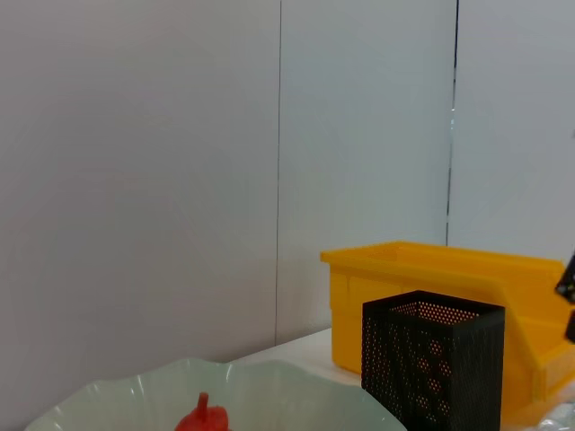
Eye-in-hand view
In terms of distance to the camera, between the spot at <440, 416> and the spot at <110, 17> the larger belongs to the spot at <110, 17>.
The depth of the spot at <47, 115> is 0.450m.
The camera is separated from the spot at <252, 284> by 0.629m.
